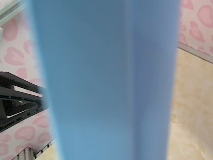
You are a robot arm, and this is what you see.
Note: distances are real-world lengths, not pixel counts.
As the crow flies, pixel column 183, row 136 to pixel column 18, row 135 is 24.2 inches.
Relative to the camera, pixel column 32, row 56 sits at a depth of 24.0 inches.
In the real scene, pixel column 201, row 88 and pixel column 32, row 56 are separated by 21.9 inches, point to point.
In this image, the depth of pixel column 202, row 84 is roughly 19.2 inches.
